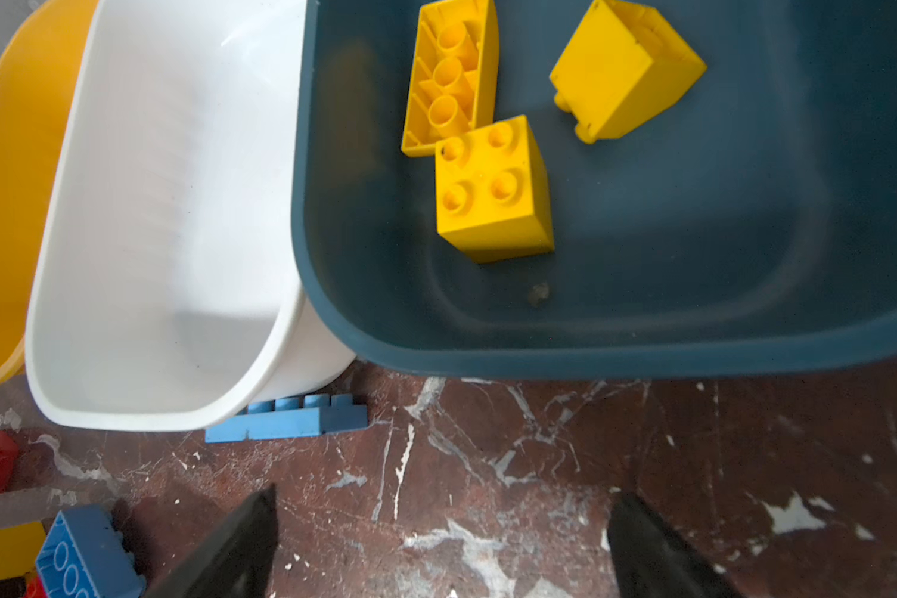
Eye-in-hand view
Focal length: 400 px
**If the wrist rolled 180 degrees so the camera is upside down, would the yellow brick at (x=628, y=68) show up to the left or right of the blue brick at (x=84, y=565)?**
left

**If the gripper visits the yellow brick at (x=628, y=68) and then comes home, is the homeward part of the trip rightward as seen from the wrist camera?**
no

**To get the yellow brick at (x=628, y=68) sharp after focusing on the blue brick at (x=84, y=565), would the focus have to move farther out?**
no

